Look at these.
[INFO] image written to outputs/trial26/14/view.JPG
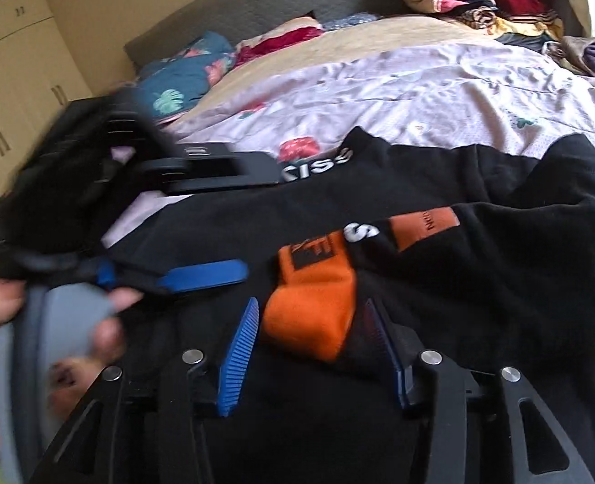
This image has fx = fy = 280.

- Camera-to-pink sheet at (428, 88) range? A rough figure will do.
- 34 cm
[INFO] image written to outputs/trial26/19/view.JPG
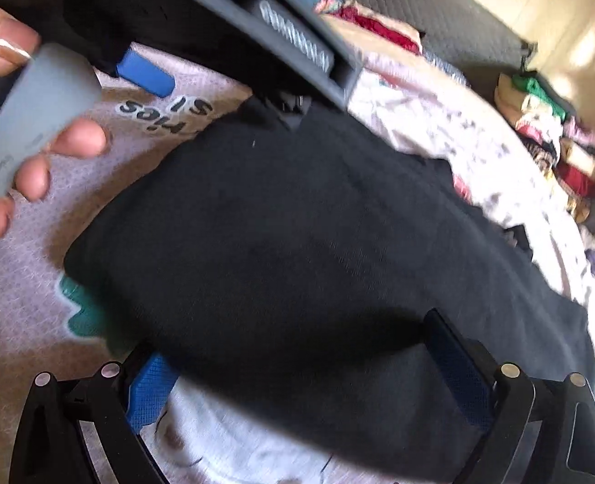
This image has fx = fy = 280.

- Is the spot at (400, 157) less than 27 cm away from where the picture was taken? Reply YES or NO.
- YES
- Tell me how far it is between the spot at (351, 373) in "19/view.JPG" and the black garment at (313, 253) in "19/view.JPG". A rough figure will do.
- 5 cm
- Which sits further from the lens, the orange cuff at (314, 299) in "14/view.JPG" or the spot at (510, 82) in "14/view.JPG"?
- the spot at (510, 82) in "14/view.JPG"
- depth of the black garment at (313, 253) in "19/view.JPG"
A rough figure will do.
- 11 cm
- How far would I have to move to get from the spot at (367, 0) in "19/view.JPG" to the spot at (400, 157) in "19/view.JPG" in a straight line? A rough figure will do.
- 180 cm
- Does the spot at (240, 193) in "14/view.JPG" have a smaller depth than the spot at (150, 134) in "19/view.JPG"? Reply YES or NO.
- NO
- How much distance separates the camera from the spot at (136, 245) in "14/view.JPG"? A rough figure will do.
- 30 cm
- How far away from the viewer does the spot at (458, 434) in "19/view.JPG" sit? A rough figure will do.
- 9 cm
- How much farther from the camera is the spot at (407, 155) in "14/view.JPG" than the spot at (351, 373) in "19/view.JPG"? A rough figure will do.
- 14 cm
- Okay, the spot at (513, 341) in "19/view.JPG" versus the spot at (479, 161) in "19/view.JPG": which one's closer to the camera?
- the spot at (513, 341) in "19/view.JPG"
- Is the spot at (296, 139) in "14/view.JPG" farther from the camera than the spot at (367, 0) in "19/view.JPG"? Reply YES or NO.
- NO
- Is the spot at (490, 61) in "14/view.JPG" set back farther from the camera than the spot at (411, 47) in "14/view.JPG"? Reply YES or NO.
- NO
